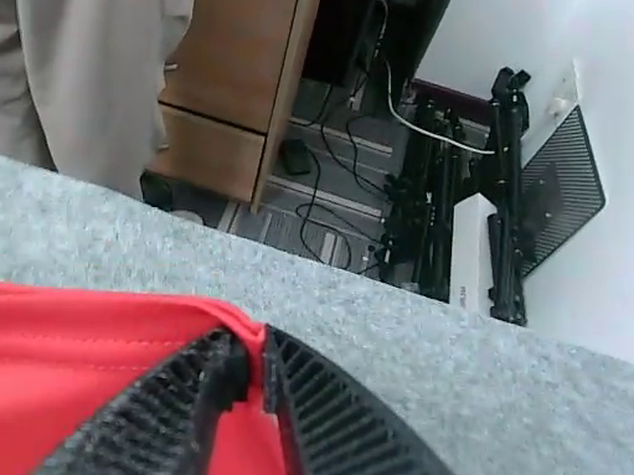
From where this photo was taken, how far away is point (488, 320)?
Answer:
34.1 cm.
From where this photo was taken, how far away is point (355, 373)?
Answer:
30.2 cm.
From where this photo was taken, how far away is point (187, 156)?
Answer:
118.6 cm.
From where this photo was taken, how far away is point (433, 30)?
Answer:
151.8 cm.
